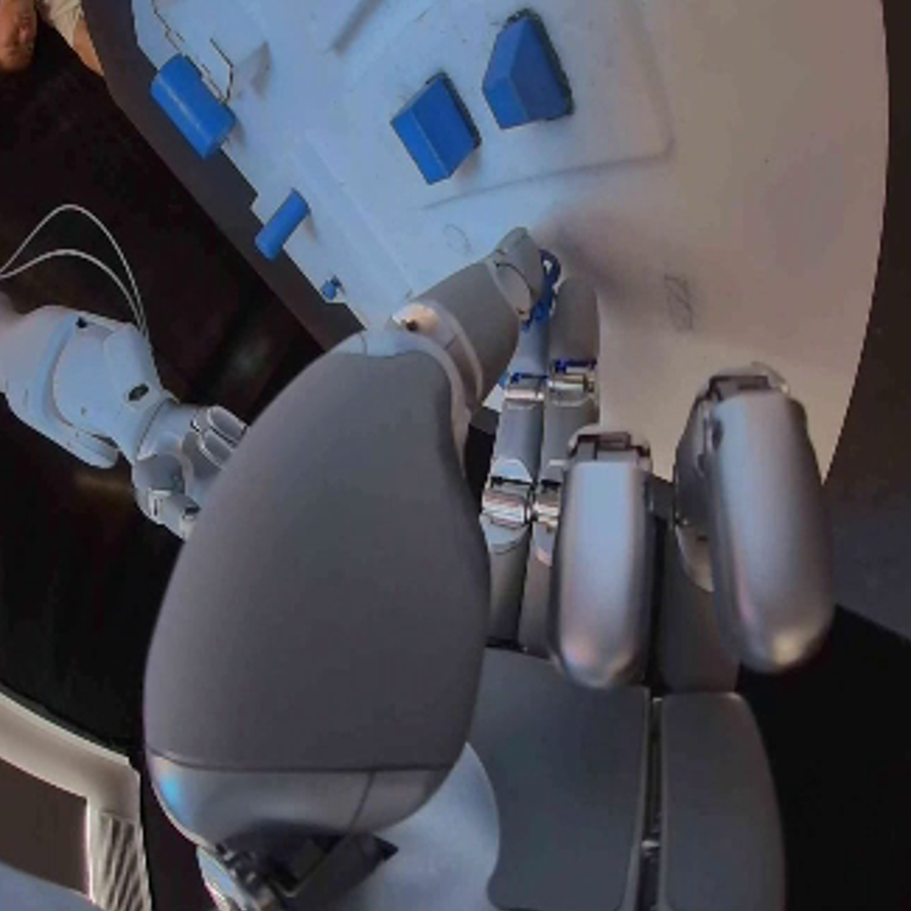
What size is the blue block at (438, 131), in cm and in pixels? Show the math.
True size ≈ 2.1 cm
Edge pixels: (416, 95), (458, 165)
Size in pixels = √((458 - 416)² + (165 - 95)²) = 82 px
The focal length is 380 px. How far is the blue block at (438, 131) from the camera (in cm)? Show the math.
Depth = focal length · true size / size in pixels = 380 · 2.1 / 82 = 9.7 cm
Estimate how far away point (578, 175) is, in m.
0.10
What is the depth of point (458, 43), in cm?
8.5
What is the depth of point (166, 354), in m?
1.10
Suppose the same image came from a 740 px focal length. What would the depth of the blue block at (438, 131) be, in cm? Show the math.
Depth = focal length · true size / size in pixels = 740 · 2.1 / 82 = 19.0 cm
